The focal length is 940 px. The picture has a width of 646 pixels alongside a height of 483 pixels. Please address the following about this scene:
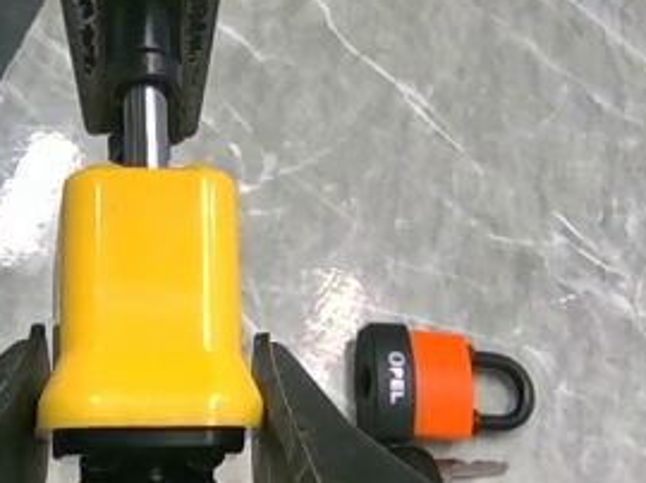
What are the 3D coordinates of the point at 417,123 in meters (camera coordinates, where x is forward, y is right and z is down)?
(0.441, 0.042, -0.054)

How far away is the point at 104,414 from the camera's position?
11.1 centimetres

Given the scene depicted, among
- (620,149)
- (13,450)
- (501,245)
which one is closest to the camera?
(13,450)

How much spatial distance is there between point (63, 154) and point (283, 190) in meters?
0.097

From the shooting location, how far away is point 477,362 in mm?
395

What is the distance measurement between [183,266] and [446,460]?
11.34 inches

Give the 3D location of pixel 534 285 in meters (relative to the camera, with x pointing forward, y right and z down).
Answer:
(0.425, 0.090, 0.019)

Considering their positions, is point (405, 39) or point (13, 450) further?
point (405, 39)

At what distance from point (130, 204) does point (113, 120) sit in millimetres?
27

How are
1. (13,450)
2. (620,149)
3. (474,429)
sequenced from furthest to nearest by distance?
(620,149)
(474,429)
(13,450)

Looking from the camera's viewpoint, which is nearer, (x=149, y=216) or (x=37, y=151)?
(x=149, y=216)

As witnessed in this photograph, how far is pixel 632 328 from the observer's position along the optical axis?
0.429 metres

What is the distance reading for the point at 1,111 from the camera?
15.58 inches

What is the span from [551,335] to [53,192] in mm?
220

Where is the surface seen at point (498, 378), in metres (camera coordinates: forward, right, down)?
(0.405, 0.072, 0.057)

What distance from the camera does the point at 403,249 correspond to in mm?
417

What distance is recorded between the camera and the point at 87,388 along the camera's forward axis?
0.365 ft

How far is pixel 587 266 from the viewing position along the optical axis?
0.435 meters

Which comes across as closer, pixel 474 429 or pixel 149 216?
pixel 149 216

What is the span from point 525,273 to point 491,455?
82mm

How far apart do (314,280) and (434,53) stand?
131 millimetres

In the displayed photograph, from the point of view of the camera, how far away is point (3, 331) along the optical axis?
36.3 cm

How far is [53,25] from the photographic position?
0.417 metres
